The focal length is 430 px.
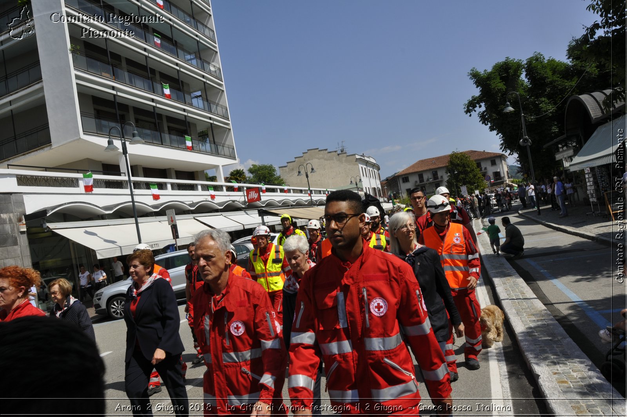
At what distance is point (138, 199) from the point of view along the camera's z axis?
22.5 metres

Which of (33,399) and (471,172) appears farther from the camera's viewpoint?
(471,172)

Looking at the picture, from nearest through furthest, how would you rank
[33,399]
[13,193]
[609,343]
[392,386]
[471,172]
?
[33,399] < [392,386] < [609,343] < [13,193] < [471,172]

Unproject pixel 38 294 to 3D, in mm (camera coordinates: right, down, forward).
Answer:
(-10041, 3149, 15844)

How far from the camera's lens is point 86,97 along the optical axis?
2466 centimetres

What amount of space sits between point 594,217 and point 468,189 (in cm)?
5779

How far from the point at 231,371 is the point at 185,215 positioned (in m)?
23.7

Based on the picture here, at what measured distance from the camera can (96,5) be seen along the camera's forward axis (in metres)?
25.3

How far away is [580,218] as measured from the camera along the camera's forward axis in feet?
59.2

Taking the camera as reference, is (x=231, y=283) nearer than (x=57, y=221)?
Yes

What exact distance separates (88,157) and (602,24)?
25163 millimetres

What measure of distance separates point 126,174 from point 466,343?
2398 centimetres

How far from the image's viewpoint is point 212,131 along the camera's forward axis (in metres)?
36.4

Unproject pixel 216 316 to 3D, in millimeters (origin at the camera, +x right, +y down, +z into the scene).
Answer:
(-654, 726, 2912)

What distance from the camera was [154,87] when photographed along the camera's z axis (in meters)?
29.3

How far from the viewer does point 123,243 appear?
58.4 feet

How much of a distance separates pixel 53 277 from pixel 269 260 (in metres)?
14.6

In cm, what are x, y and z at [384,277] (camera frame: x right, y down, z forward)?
(40, 39, 248)

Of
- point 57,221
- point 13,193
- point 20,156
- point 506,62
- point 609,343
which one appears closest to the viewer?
point 609,343

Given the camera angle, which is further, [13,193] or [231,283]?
[13,193]

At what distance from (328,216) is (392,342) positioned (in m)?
0.81

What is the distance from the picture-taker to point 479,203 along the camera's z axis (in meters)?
38.3

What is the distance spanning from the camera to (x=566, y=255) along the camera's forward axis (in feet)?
37.8
